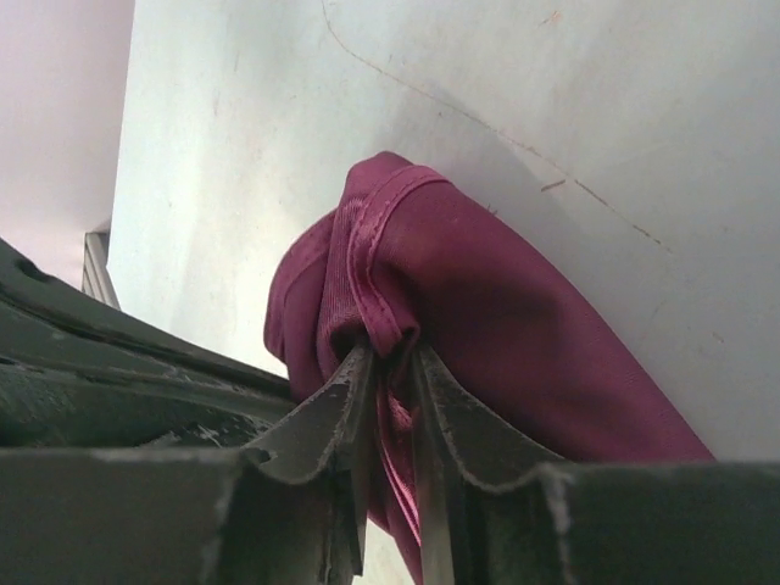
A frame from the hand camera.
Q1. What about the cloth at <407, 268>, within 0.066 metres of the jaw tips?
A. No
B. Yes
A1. B. Yes

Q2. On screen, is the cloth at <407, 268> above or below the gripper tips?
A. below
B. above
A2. B. above

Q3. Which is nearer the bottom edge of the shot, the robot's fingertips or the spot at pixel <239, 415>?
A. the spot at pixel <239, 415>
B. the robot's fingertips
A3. A. the spot at pixel <239, 415>

